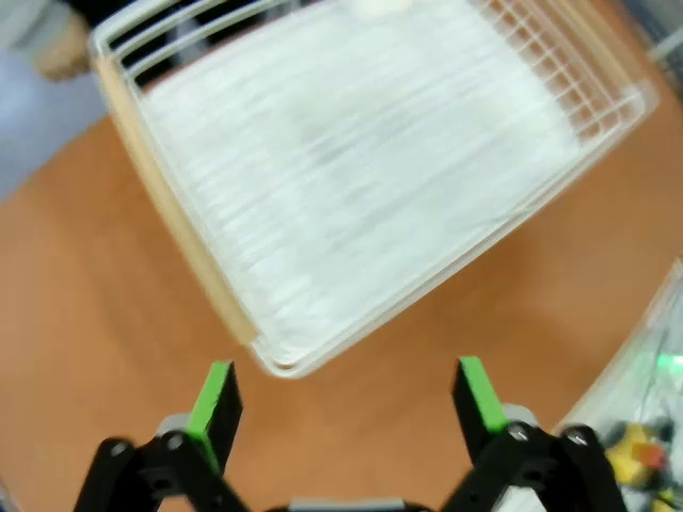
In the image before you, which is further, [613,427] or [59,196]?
[613,427]

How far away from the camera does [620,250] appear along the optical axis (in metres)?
0.414

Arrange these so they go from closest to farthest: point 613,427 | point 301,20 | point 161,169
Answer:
point 161,169 → point 301,20 → point 613,427

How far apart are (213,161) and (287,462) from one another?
11.66 inches

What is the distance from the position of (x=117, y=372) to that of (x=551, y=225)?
48.5 cm

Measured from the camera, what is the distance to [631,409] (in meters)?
0.444

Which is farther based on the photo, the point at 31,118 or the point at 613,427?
the point at 31,118

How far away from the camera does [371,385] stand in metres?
0.350

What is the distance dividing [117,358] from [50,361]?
0.273ft

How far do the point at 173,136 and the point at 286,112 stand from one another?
0.119 meters

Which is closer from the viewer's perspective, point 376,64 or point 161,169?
point 161,169

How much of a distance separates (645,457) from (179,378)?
0.650 meters

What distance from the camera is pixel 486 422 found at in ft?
0.334

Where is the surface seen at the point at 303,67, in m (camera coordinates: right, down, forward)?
(-0.041, -0.211, 0.384)

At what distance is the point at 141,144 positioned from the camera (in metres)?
0.217

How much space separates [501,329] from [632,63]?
0.550 m

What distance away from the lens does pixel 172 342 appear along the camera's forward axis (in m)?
0.329

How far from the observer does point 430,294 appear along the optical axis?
0.370m

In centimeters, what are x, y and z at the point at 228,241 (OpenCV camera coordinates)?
(-10.3, -1.9, 34.6)

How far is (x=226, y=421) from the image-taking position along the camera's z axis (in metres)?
0.118

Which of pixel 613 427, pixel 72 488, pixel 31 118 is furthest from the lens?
pixel 31 118

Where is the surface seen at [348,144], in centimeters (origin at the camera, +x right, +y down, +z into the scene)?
(0.7, -11.8, 37.7)

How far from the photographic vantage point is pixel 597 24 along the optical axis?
471 millimetres
